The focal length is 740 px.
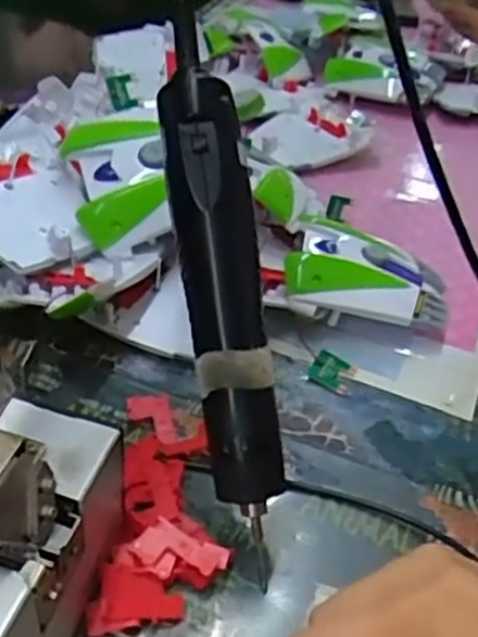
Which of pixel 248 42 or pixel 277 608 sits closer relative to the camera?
pixel 277 608

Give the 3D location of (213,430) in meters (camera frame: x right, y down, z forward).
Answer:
(-0.012, 0.051, 0.340)

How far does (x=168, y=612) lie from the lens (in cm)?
32.7

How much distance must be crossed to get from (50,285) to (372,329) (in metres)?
0.204

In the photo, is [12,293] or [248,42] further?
[248,42]

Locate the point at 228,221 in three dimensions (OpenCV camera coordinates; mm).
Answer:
(-5, -44, 341)

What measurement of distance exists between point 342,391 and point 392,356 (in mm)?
49

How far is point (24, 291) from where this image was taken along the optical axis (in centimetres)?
44.4

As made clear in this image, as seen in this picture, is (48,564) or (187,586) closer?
(48,564)

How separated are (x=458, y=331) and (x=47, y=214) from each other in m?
0.281

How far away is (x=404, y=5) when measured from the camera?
94.9cm

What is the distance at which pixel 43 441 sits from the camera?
0.302 meters

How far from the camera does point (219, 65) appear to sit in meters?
0.725

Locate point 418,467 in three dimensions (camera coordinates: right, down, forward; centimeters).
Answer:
(9.9, 8.2, 41.0)

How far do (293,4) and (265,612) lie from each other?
811 millimetres

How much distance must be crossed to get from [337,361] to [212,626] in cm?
18.7

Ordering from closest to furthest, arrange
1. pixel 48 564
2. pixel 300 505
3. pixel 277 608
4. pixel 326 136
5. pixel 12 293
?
pixel 48 564
pixel 277 608
pixel 300 505
pixel 12 293
pixel 326 136

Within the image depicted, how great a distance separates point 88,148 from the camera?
470mm

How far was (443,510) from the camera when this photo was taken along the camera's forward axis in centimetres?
38.9

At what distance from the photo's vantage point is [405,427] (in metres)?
0.434

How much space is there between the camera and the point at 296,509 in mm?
383

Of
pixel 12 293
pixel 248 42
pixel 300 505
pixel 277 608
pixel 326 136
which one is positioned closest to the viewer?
pixel 277 608

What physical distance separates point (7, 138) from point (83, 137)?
60 mm
